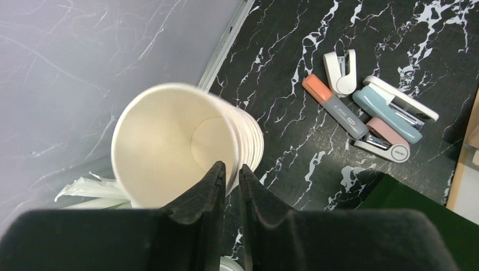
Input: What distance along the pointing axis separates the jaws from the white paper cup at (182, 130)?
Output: About 1.9in, forward only.
